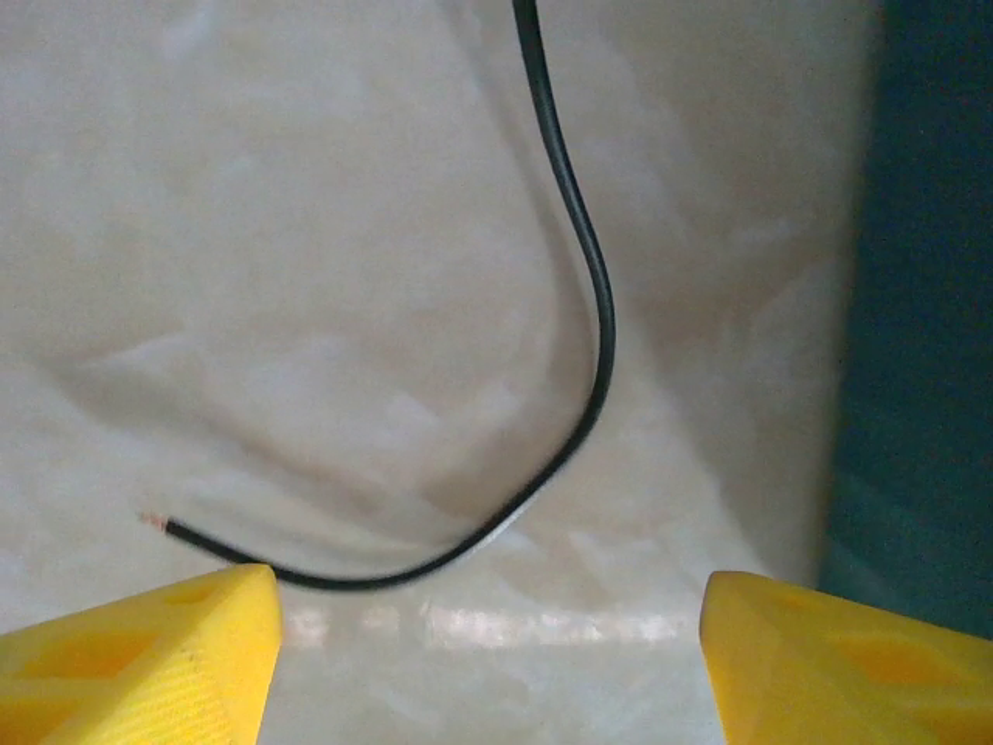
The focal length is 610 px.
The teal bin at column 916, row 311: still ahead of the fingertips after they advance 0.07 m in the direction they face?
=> No
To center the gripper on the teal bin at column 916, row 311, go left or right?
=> Right
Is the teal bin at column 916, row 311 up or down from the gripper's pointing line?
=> Up
